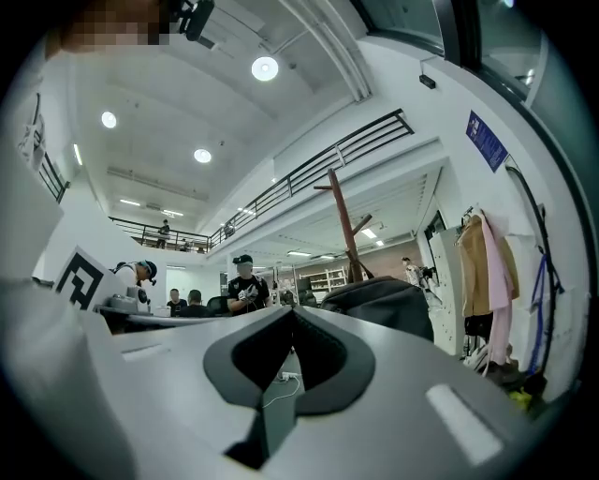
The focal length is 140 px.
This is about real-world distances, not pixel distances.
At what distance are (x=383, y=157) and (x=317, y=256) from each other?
4.44 m

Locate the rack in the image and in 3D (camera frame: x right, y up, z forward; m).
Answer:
[344,217], at (0.172, 0.076, 0.517)

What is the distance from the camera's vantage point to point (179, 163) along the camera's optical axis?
3.89m

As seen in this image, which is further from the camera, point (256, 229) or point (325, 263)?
point (325, 263)

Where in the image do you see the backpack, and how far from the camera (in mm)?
[386,304], 299 mm

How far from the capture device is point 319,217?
2.71 metres

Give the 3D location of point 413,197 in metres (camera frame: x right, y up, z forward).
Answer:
(2.733, 0.981, 2.791)

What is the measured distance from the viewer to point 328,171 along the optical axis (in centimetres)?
59.4

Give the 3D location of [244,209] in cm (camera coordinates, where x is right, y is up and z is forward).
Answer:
(-180.7, 95.0, 446.8)

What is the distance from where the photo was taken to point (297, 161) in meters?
3.34

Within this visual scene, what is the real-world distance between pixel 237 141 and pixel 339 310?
540.7cm

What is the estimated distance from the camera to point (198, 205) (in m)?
5.86

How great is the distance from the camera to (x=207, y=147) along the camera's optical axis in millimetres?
3797

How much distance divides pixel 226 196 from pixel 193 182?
1.62 m

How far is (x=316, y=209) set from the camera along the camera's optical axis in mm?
2464

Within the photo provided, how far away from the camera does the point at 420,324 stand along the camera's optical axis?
0.24 m

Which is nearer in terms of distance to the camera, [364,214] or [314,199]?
[314,199]

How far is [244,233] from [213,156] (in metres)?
3.16

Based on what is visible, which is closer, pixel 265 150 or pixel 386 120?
pixel 386 120
